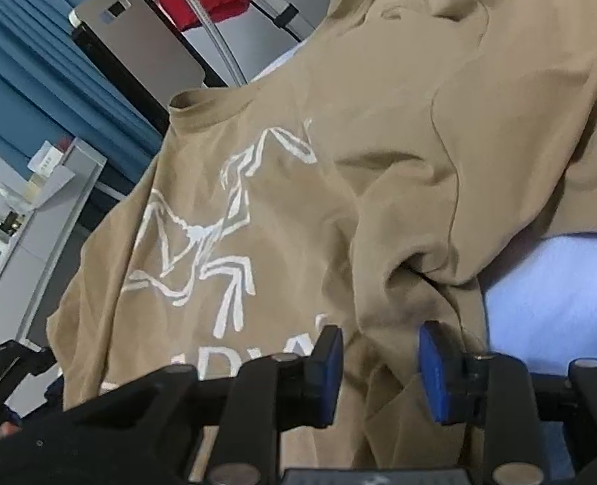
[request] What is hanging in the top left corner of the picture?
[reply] It looks like a blue curtain hanging in folds.
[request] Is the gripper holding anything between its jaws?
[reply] Nothing clearly gripped; the jaws are open over the fabric.
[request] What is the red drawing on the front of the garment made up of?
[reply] The drawing is white, made of angular lines.
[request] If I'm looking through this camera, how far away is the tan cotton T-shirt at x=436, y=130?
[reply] 20.1 centimeters
